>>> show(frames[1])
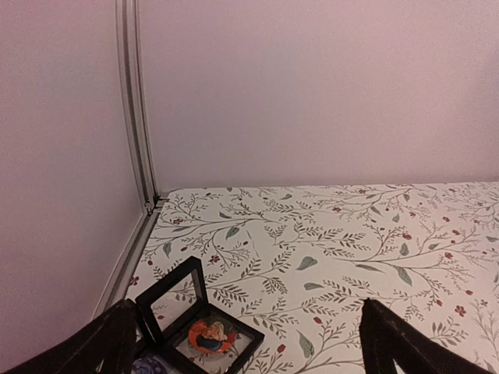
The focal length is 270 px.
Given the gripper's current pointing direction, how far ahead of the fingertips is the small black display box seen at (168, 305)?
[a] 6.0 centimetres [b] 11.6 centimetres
[b] 11.6 centimetres
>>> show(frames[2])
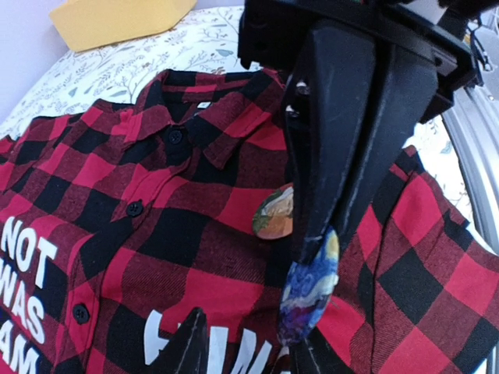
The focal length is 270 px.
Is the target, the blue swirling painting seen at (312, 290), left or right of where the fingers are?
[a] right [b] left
[a] right
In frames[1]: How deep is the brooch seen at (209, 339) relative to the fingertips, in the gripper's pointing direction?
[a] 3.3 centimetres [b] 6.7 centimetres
[b] 6.7 centimetres
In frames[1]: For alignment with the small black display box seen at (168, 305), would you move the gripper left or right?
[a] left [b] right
[a] left
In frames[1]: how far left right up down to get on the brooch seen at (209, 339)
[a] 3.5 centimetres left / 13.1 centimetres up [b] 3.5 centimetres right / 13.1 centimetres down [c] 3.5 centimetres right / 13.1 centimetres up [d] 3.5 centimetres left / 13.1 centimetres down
[d] 3.5 centimetres left / 13.1 centimetres down
